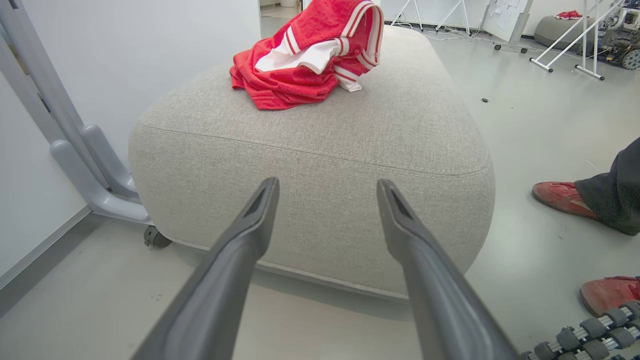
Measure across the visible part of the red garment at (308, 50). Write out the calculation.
Actual size ≈ 10.6 cm
Opposite edges: (288, 22), (334, 87)
Size in pixels = √((334 − 288)² + (87 − 22)²) = 80 px
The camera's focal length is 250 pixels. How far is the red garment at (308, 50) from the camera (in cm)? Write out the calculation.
Distance from the camera = focal length × actual size ÷ size in pixels = 250 × 10.6 ÷ 80 = 33.1 cm
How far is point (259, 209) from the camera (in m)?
0.09
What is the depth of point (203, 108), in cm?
34.0
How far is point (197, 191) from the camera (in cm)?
33.3
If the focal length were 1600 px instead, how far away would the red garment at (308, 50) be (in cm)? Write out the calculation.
Distance from the camera = focal length × actual size ÷ size in pixels = 1600 × 10.6 ÷ 80 = 212.0 cm
